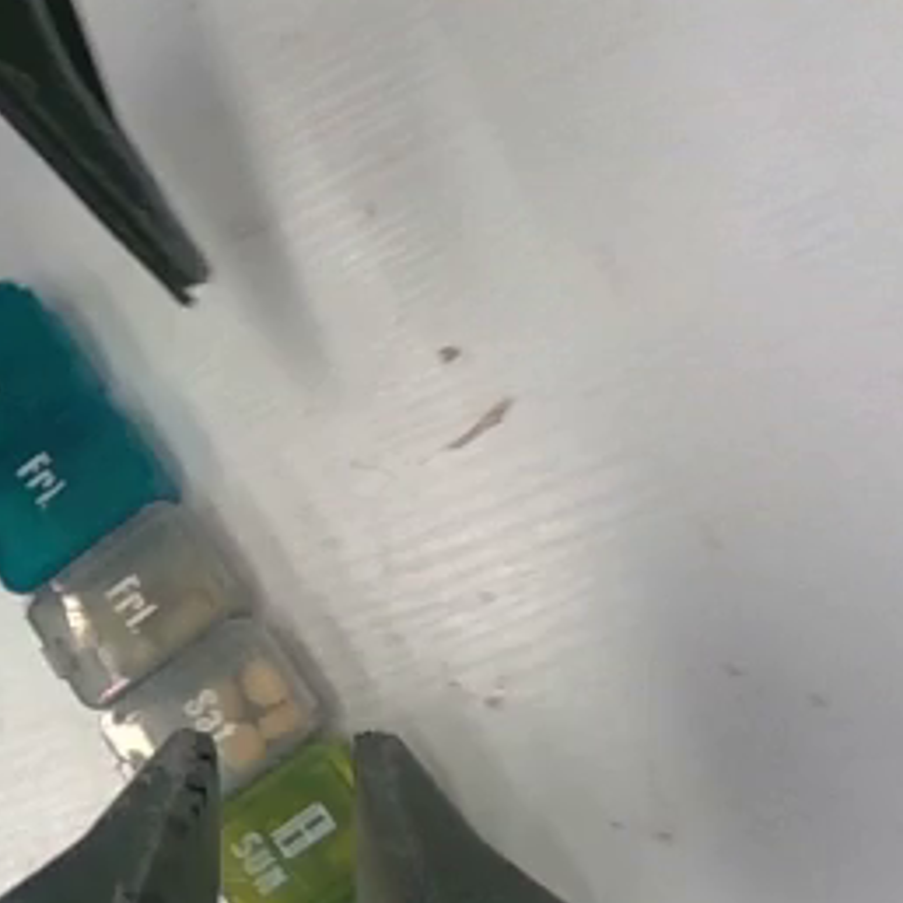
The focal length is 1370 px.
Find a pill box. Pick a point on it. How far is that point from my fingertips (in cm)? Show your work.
Where the fingertips would meet: pixel (286, 763), depth ≈ 14.9 cm
Pill box: pixel (236, 687), depth ≈ 26.8 cm
Ahead = object depth − fingertip depth = 26.8 − 14.9 = 11.9 cm
Right of the fingertips ≈ -1.1 cm
Down from the fingertips ≈ -0.1 cm
Distance = √(ahead² + right² + down²) = √(11.9² + (-1.1)² + (-0.1)²) = 12.0 cm
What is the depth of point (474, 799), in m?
0.279
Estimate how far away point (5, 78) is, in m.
0.184
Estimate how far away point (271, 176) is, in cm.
29.3
